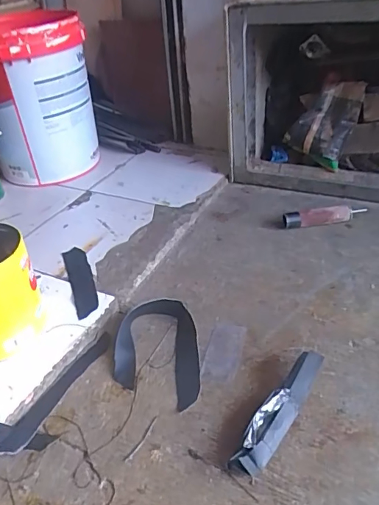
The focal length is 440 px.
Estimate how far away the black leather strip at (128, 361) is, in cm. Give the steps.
Opposite edges: (178, 300), (178, 412)
Physical size: about 16.5 cm
Apparent size = 412 - 300 = 112 px
Distance from the camera = focal length * physical size / apparent size = 440 * 16.5 / 112 = 64.8 cm
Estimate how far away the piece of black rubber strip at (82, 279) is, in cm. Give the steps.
Opposite edges: (73, 247), (89, 314)
Physical size: about 12.6 cm
Apparent size = sqrt((89 - 73)^2 + (314 - 247)^2) = 69 px
Distance from the camera = focal length * physical size / apparent size = 440 * 12.6 / 69 = 80.3 cm
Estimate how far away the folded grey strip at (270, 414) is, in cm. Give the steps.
Opposite edges: (315, 351), (242, 471)
Physical size: about 17.3 cm
Apparent size = sqrt((315 - 242)^2 + (471 - 351)^2) = 140 px
Distance from the camera = focal length * physical size / apparent size = 440 * 17.3 / 140 = 54.4 cm
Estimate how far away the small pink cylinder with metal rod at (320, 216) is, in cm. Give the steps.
Opposite edges: (283, 222), (368, 210)
Physical size: about 17.5 cm
Apparent size = sqrt((368 - 283)^2 + (222 - 210)^2) = 86 px
Distance from the camera = focal length * physical size / apparent size = 440 * 17.5 / 86 = 89.5 cm
